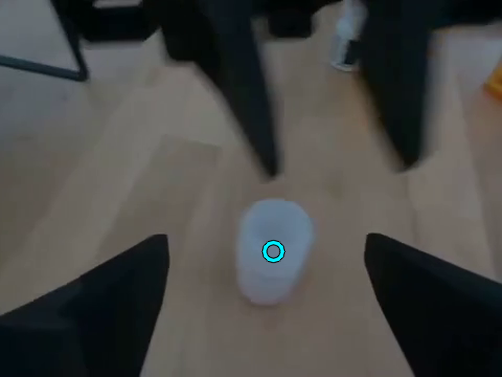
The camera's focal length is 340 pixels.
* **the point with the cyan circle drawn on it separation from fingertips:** 41 mm
